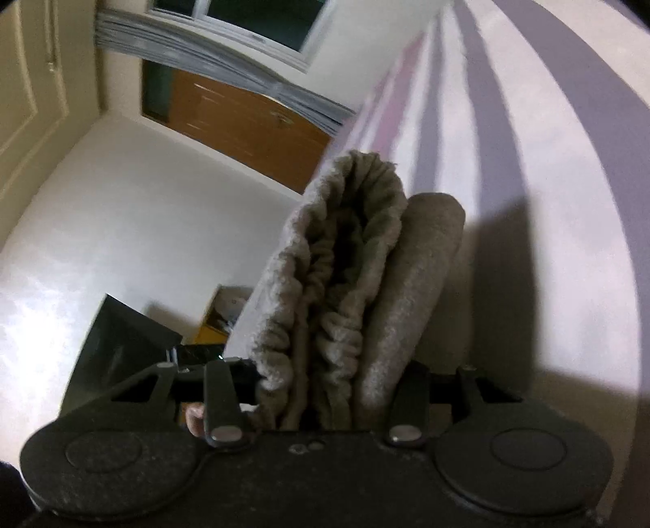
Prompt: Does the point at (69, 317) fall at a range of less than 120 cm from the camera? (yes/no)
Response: no

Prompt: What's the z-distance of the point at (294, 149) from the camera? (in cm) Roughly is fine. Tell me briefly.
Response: Measured from the camera, the point at (294, 149) is 240 cm away.

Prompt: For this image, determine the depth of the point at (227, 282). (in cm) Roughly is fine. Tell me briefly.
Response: The point at (227, 282) is at a depth of 242 cm.

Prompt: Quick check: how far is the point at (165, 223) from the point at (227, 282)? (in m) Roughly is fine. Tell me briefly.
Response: The real-world distance between the point at (165, 223) and the point at (227, 282) is approximately 0.75 m.

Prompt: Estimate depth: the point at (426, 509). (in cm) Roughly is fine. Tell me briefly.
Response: Relative to the camera, the point at (426, 509) sits at a depth of 4 cm.

